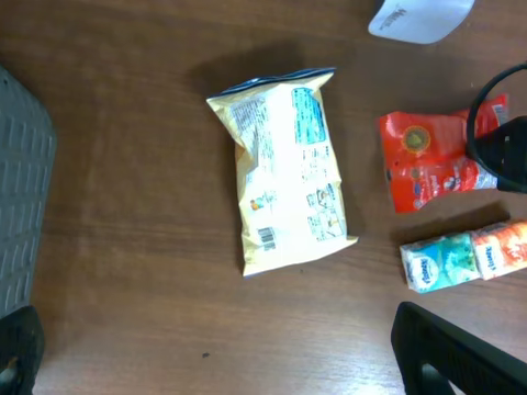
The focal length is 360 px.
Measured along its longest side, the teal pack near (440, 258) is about 8 cm.
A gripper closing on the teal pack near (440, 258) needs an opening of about 5 cm.
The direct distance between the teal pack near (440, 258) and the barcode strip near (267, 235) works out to 20 cm.
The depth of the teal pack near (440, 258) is 40 cm.
